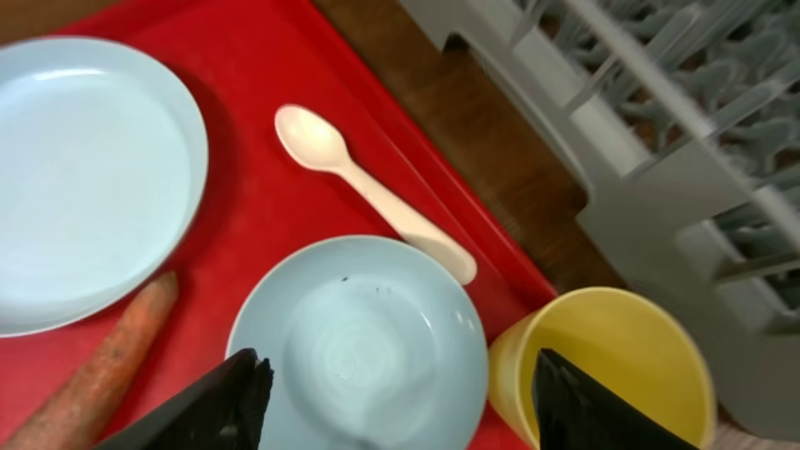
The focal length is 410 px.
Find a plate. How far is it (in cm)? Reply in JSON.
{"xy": [359, 319], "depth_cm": 23.2}
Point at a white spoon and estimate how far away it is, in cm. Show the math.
Location: (313, 139)
Endpoints: (276, 115), (475, 264)
Apparent size = √((475 − 276)² + (264 − 115)²) = 249 px
Physical size ≈ 15.5 cm
Distance = focal length × physical size ÷ apparent size = 410 × 15.5 ÷ 249 = 25.5 cm
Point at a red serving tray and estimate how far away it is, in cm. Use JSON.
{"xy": [256, 54], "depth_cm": 28.4}
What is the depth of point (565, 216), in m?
0.26
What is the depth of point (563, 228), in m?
0.26
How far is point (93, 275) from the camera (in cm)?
23.0
